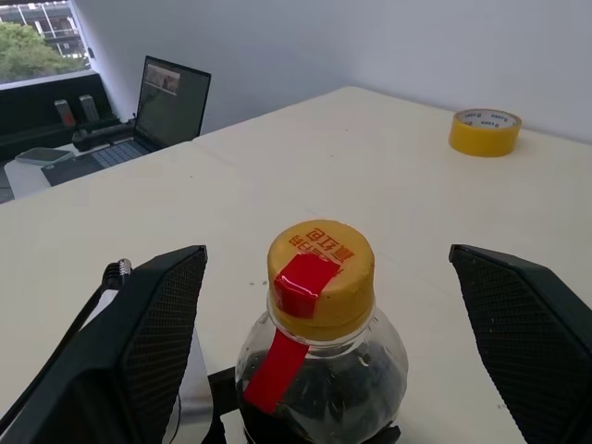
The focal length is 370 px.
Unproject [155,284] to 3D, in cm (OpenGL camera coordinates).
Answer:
(-2.7, -1.2, -7.2)

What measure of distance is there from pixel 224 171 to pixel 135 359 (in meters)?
0.444

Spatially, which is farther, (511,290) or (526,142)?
(526,142)

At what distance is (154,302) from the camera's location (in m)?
0.068

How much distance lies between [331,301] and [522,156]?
49.8 centimetres

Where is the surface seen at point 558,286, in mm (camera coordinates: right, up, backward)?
(53, -12, -72)

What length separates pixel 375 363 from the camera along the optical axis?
11.6 cm

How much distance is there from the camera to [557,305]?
2.63 inches

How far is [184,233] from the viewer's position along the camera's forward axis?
38.7cm

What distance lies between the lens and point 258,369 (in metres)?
0.112

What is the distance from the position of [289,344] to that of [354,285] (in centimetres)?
2.7

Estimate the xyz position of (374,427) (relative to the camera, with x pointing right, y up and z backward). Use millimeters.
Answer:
(27, -65, -117)

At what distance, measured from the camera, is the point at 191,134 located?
0.807 metres

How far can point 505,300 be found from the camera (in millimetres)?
79

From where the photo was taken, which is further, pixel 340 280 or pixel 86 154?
pixel 86 154

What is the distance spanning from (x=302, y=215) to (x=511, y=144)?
30.3 cm

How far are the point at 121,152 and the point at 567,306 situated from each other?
3.135ft

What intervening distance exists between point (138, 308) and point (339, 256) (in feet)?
0.167

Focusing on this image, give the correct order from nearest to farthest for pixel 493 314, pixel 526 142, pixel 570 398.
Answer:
pixel 570 398 → pixel 493 314 → pixel 526 142

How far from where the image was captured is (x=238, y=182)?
0.465m

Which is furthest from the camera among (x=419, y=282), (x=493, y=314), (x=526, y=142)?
(x=526, y=142)

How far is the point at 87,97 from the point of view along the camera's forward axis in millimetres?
1380

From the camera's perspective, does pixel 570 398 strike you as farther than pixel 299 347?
No
